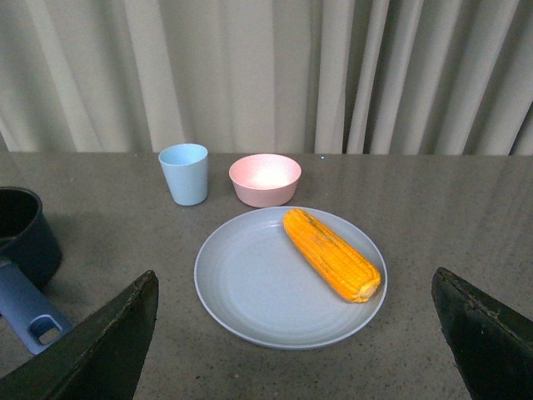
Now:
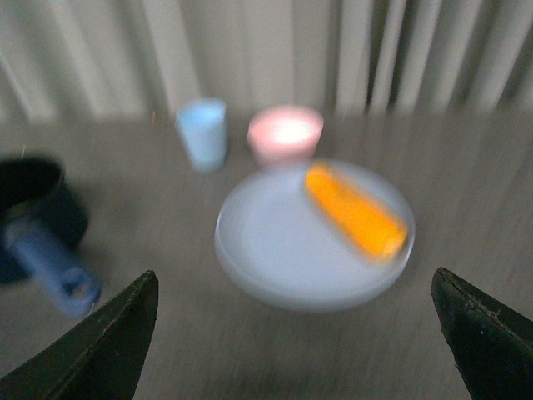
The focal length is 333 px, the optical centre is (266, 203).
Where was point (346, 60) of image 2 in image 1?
[323, 111]
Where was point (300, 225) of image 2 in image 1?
[278, 266]
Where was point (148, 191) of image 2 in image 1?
[126, 228]
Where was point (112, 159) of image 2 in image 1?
[92, 195]
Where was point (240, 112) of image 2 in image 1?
[222, 154]
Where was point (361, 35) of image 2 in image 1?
[337, 90]
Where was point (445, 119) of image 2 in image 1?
[414, 169]
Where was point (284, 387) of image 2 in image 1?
out of view
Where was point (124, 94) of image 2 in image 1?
[108, 133]
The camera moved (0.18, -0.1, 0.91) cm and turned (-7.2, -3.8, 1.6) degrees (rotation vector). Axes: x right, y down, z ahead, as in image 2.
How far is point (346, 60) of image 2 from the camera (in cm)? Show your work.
Match in image 1: (323, 111)
Lens distortion: small
Without the rotation = (323, 111) rotated by (7.2, 3.8, -1.6) degrees = (346, 60)
Shift in x = 346 - 346 = 0 px, too small to triangulate
Depth ≈ 62.6 cm
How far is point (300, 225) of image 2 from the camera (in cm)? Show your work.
Match in image 1: (278, 266)
Lens distortion: small
Without the rotation = (278, 266) rotated by (7.2, 3.8, -1.6) degrees = (301, 223)
Shift in y = 223 - 225 = -2 px, too small to triangulate
Depth ≈ 38.2 cm
